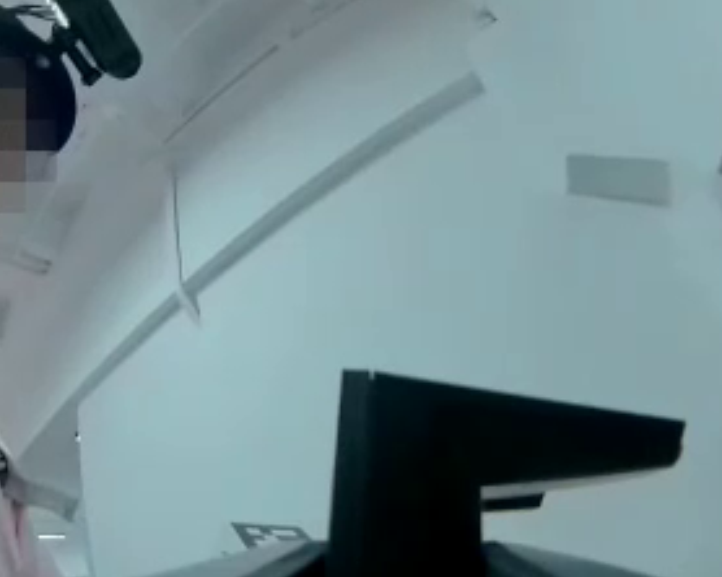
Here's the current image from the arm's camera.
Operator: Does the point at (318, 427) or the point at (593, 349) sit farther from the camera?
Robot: The point at (318, 427) is further away.
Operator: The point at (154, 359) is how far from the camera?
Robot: I'd estimate 147 cm.
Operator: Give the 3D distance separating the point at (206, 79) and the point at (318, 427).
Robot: 191 cm or so.
